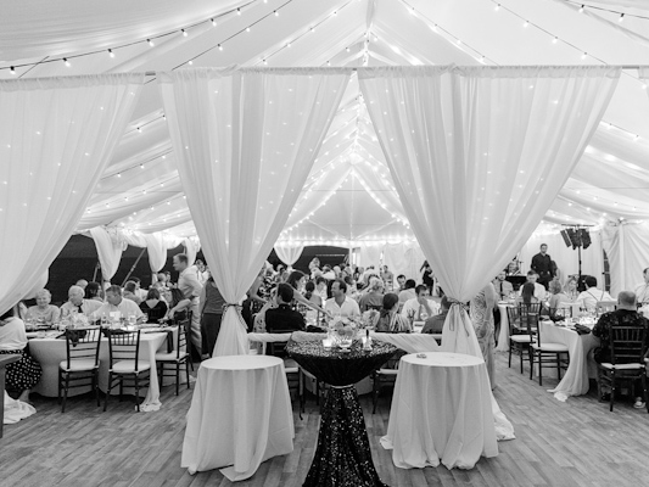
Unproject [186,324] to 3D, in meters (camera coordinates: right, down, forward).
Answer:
(-1.61, 0.95, 6.46)

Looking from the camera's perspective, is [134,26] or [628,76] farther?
[628,76]

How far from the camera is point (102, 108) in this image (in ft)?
15.2

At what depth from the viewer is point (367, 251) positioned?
18.7 metres

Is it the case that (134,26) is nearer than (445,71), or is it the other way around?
(134,26)

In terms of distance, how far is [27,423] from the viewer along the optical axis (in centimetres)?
518

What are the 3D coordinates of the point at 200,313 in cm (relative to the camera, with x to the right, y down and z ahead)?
(-159, 90, 704)

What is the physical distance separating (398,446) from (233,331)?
5.17 ft

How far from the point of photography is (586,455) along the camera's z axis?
412 centimetres

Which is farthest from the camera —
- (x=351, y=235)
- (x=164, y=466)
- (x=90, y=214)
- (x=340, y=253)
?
(x=340, y=253)

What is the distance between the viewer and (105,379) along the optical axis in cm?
604

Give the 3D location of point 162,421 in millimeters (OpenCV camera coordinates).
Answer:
(-1521, 1677, 5179)

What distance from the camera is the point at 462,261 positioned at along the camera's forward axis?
4409 mm

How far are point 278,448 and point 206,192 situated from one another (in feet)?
6.81

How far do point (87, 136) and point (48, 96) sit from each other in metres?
0.50

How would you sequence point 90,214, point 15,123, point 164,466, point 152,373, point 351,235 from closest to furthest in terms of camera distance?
point 164,466 → point 15,123 → point 152,373 → point 90,214 → point 351,235

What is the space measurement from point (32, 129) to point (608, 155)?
6.31 m

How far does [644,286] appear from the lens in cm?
804

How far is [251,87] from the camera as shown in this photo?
177 inches

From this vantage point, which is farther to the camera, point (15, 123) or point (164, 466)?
point (15, 123)

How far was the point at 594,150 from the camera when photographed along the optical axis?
6.54 m

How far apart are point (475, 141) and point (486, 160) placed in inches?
6.9

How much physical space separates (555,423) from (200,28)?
462 centimetres
